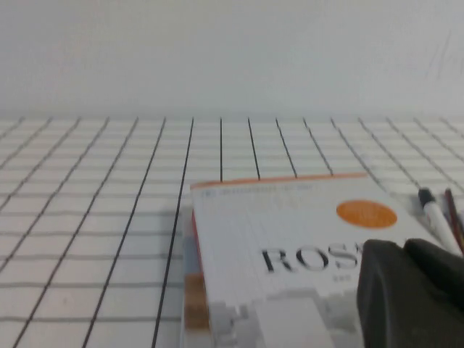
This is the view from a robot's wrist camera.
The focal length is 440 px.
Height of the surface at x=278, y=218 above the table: 4 cm
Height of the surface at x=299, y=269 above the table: 5 cm
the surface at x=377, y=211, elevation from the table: 5 cm
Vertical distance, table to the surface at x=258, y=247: 5 cm
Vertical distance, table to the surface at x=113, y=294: 0 cm
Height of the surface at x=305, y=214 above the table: 4 cm
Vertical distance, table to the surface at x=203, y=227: 4 cm
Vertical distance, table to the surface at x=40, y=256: 0 cm
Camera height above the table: 24 cm
